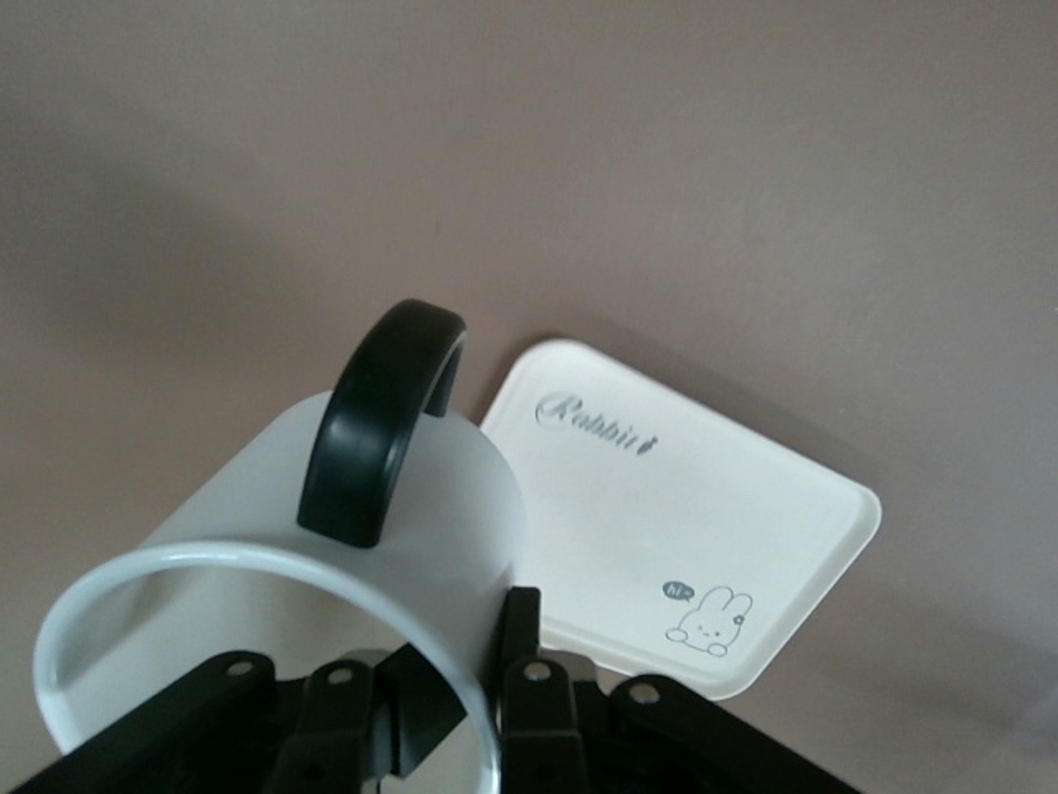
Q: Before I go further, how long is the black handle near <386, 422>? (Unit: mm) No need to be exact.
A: 48 millimeters
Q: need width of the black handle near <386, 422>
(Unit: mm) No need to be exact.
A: 16 millimeters
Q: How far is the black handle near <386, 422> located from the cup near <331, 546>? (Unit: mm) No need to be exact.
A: 24 millimeters
